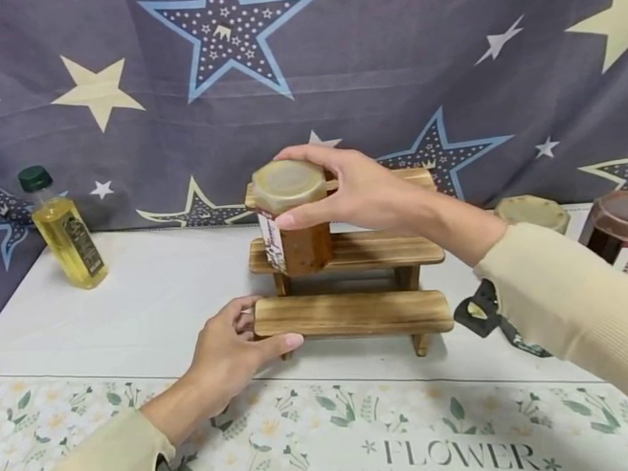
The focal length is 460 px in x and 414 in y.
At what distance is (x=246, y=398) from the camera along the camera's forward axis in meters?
0.483

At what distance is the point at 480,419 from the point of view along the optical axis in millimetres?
458

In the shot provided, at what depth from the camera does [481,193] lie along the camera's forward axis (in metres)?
0.666

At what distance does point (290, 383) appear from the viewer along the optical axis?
0.493 m

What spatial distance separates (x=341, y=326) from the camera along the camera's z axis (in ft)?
1.582

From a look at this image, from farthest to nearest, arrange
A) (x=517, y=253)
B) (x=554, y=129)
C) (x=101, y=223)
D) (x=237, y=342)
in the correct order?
(x=101, y=223)
(x=554, y=129)
(x=237, y=342)
(x=517, y=253)

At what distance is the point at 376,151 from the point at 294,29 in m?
0.211

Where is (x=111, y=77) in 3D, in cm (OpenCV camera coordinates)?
(-24.6, -21.4, 52.3)

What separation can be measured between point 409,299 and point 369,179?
193mm

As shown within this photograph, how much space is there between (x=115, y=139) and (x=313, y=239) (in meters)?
0.336

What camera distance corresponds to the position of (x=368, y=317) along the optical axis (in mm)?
489

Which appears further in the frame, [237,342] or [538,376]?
[538,376]

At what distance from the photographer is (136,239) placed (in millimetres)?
693

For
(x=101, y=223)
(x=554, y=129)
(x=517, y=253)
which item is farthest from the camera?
(x=101, y=223)

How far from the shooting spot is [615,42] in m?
0.519

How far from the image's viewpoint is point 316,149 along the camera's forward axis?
1.342 ft

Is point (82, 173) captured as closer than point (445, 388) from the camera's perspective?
No

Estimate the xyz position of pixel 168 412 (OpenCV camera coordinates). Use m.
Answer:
(-0.117, 0.157, 0.374)

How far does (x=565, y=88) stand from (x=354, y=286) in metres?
0.352

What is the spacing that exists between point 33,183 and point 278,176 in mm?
304

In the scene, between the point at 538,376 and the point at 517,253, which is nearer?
the point at 517,253

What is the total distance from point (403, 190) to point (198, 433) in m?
0.323

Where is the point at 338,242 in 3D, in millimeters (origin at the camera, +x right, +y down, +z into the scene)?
(25, 8, 507)
